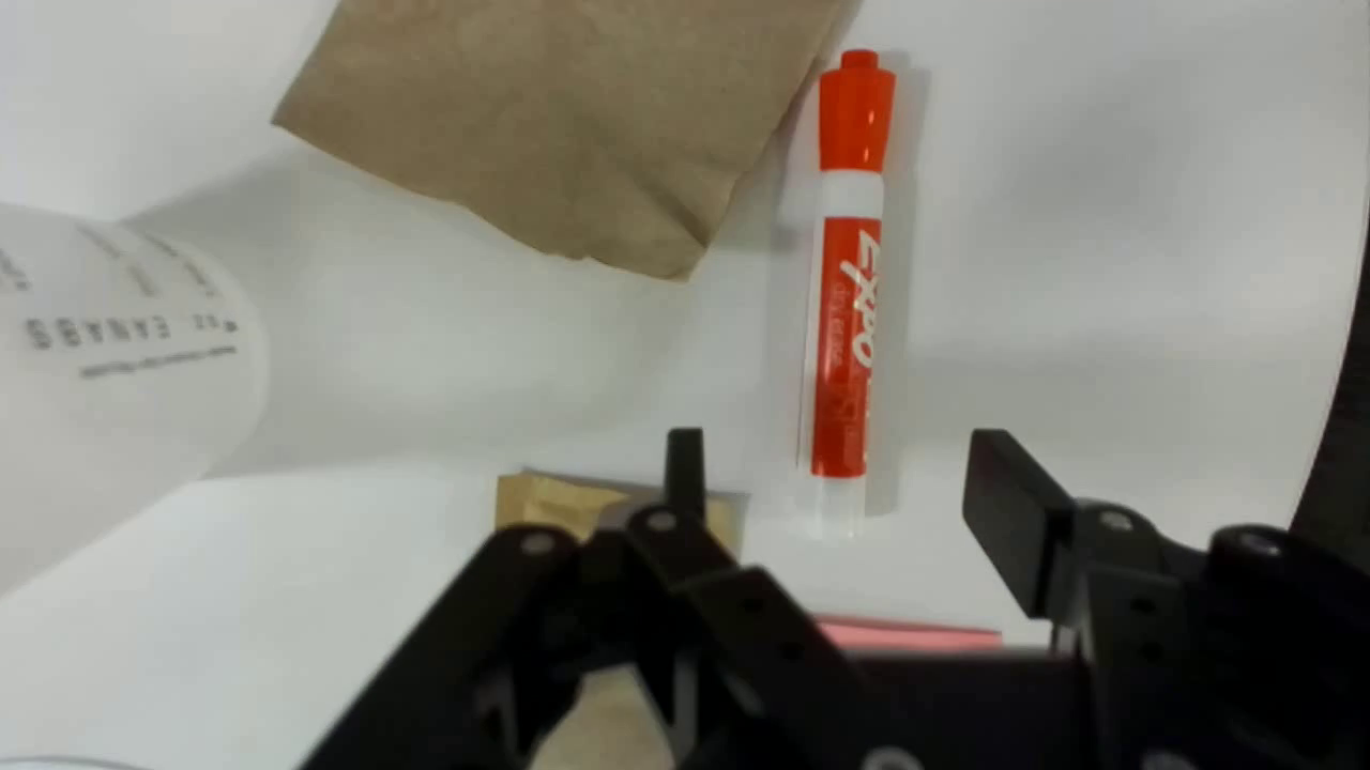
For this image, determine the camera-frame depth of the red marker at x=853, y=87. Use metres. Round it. ~0.18 m.
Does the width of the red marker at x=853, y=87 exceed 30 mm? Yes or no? No.
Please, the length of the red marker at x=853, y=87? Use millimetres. ~119 mm.
